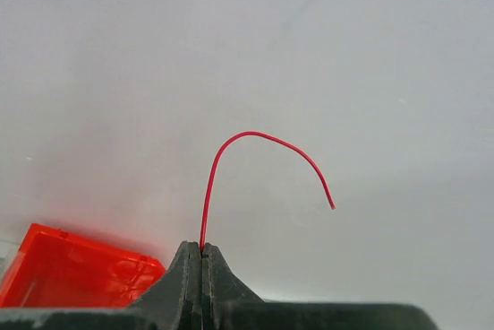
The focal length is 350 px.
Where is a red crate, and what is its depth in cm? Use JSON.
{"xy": [61, 269], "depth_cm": 42.6}
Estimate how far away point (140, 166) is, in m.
0.298
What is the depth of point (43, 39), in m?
0.208
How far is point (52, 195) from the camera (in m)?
0.346
